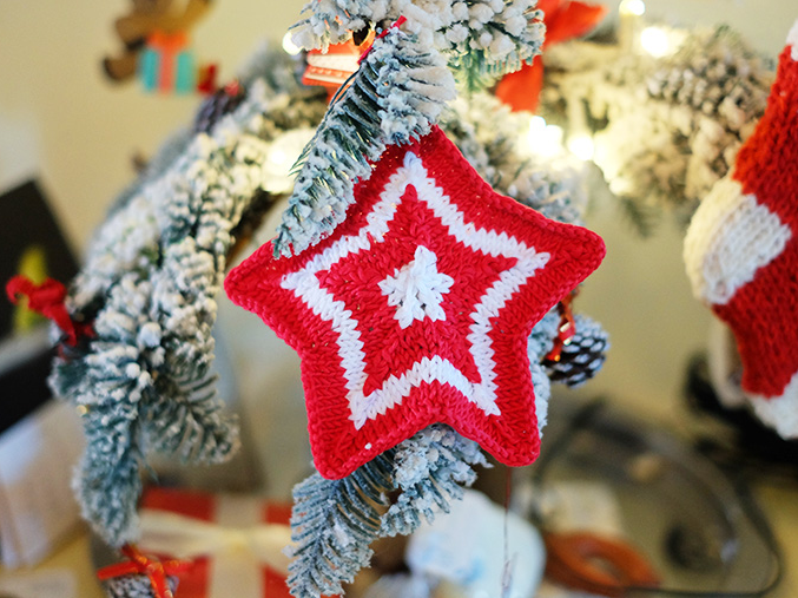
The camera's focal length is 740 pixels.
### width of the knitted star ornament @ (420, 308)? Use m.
0.104

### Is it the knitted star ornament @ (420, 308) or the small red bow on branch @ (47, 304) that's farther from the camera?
small red bow on branch

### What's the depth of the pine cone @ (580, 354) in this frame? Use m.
0.292

